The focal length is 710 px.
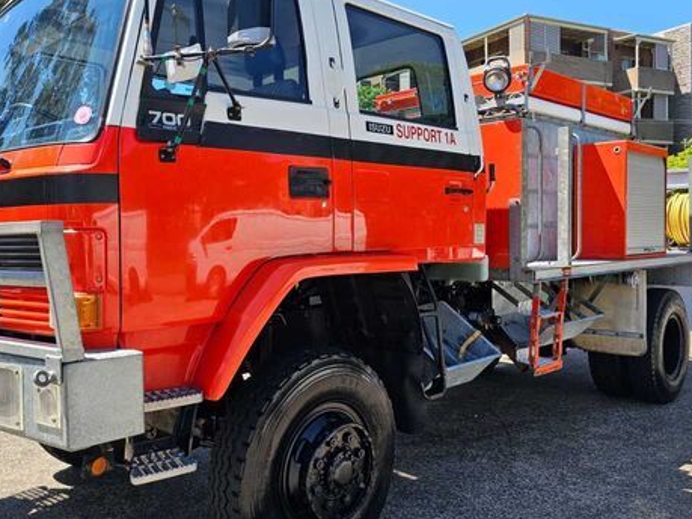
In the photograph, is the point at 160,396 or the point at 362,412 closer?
the point at 160,396

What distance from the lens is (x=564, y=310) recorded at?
553 cm

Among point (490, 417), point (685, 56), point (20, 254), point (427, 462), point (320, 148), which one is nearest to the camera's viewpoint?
point (20, 254)

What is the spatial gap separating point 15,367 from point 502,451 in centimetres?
354

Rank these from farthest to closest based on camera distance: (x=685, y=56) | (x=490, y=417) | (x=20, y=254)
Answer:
(x=685, y=56) → (x=490, y=417) → (x=20, y=254)

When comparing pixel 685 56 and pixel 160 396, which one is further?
pixel 685 56

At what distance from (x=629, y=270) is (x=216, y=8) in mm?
4366

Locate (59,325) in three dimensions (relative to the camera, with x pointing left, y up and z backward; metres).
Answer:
(0.97, -0.22, -2.34)

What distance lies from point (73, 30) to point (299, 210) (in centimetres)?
125

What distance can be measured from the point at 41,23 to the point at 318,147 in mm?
1404

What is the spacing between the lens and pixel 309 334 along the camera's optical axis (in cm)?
363

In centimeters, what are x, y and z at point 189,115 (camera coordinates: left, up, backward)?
(62, 57, -278)

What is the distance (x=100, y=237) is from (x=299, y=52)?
1358 millimetres

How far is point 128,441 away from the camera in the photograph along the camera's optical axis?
9.09ft

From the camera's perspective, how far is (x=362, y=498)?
337 centimetres

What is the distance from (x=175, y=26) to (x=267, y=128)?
57 centimetres

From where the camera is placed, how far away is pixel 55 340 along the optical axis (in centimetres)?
261

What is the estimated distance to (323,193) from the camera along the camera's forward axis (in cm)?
335

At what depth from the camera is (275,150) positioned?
3.11 meters

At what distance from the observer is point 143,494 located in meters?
4.17

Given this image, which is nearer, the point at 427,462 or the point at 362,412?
the point at 362,412

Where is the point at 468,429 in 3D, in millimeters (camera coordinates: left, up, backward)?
(-940, -1311, -5554)

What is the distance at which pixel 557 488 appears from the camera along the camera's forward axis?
4337 millimetres
